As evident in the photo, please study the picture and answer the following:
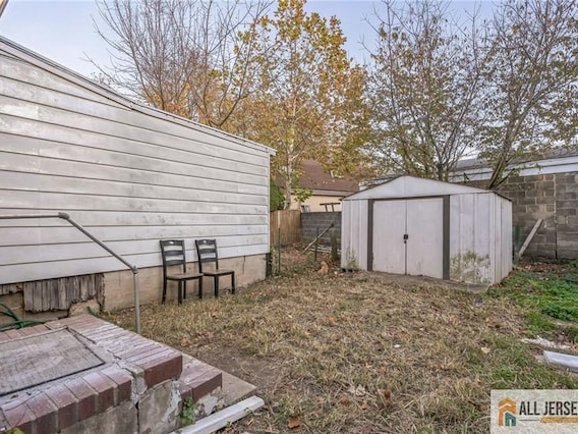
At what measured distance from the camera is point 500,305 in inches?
176

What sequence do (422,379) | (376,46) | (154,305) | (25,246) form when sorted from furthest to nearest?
(376,46)
(154,305)
(25,246)
(422,379)

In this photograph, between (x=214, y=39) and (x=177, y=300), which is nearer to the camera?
(x=177, y=300)

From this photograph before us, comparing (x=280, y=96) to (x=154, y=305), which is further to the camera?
(x=280, y=96)

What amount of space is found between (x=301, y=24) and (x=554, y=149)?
26.5ft

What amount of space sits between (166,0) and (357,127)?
581cm

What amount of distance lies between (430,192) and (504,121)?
3.37 meters

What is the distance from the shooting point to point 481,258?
544cm

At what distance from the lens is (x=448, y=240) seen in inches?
230

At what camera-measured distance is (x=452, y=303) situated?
183 inches

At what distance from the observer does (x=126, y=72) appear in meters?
8.51

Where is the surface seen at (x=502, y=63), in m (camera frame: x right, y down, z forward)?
(4.94, -3.55, 7.32)

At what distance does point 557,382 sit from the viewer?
2.34 meters

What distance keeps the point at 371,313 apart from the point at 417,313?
0.59m

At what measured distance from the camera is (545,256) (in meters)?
7.87

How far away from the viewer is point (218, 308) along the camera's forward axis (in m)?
4.31

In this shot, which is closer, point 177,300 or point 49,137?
point 49,137

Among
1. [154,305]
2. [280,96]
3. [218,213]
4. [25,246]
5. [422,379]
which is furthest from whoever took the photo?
[280,96]

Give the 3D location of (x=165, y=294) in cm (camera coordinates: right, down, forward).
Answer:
(-176, 111, 459)

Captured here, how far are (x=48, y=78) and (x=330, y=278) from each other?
5.35 meters

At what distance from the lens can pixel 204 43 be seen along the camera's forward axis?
8.19m

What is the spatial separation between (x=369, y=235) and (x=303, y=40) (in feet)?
24.3

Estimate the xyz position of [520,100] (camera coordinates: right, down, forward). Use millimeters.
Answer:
(5326, -2678, 7252)
